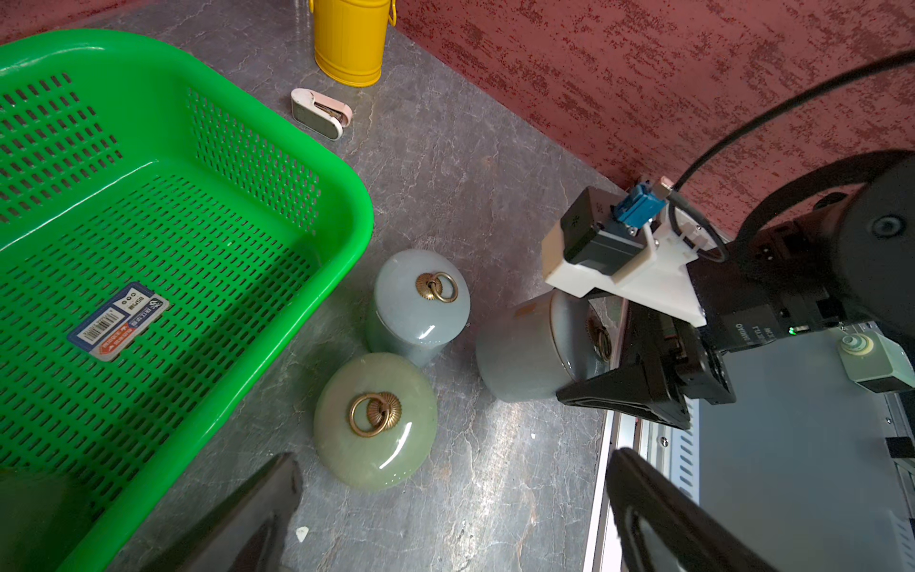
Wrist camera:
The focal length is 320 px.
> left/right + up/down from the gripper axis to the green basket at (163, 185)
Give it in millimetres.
left by 280 millimetres, then up by 27 millimetres
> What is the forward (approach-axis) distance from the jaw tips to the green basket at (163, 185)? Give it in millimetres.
254 millimetres
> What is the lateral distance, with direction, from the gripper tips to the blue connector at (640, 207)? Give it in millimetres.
right by 87 millimetres
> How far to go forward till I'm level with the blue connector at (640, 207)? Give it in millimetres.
87 millimetres
